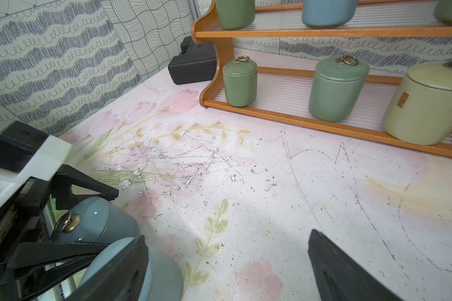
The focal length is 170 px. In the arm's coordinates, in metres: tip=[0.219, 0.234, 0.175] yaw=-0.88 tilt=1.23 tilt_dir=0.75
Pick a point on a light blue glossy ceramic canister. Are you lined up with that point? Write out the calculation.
Light blue glossy ceramic canister: at (94, 222)
Spot straight below the gripper: (248, 285)
Offset right in the picture ≈ -0.184 m
Offset up in the picture ≈ 0.051 m
Picture right, in the arm's axes = (cos(yaw), sin(yaw)) = (cos(-0.88), sin(-0.88)) = (0.637, -0.771)
Picture up, in the arm's axes = (-sin(yaw), cos(yaw)) = (0.771, 0.637)
Move = offset right × picture right + offset up × picture up = -0.184 × (0.637, -0.771) + 0.051 × (0.771, 0.637) = (-0.078, 0.174) m
New position = tip + move = (0.219, 0.234) + (-0.078, 0.174) = (0.141, 0.408) m
Distance to move = √((-0.078)² + 0.174²) = 0.191 m
Lined up (within 0.02 m)? 0.191 ≥ 0.02, so no
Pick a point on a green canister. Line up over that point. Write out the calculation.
Green canister: at (340, 72)
Spot straight below the gripper: (248, 285)
Offset right in the picture ≈ 0.174 m
Offset up in the picture ≈ 0.240 m
Picture right, in the arm's axes = (cos(yaw), sin(yaw)) = (cos(-0.88), sin(-0.88)) = (0.637, -0.771)
Picture up, in the arm's axes = (-sin(yaw), cos(yaw)) = (0.771, 0.637)
Move = offset right × picture right + offset up × picture up = 0.174 × (0.637, -0.771) + 0.240 × (0.771, 0.637) = (0.296, 0.019) m
New position = tip + move = (0.219, 0.234) + (0.296, 0.019) = (0.515, 0.253) m
Distance to move = √(0.296² + 0.019²) = 0.297 m
Lined up before the move (within 0.02 m)? 0.297 ≥ 0.02, so no
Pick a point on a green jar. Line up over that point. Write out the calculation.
Green jar: at (236, 11)
Spot straight below the gripper: (248, 285)
Offset right in the picture ≈ 0.019 m (as if seen from straight overhead; perspective puts the point's pixel left of the landing spot)
Offset up in the picture ≈ 0.351 m
Picture right, in the arm's axes = (cos(yaw), sin(yaw)) = (cos(-0.88), sin(-0.88)) = (0.637, -0.771)
Picture up, in the arm's axes = (-sin(yaw), cos(yaw)) = (0.771, 0.637)
Move = offset right × picture right + offset up × picture up = 0.019 × (0.637, -0.771) + 0.351 × (0.771, 0.637) = (0.283, 0.209) m
New position = tip + move = (0.219, 0.234) + (0.283, 0.209) = (0.502, 0.443) m
Distance to move = √(0.283² + 0.209²) = 0.352 m
Lined up before the move (within 0.02 m)? 0.352 ≥ 0.02, so no
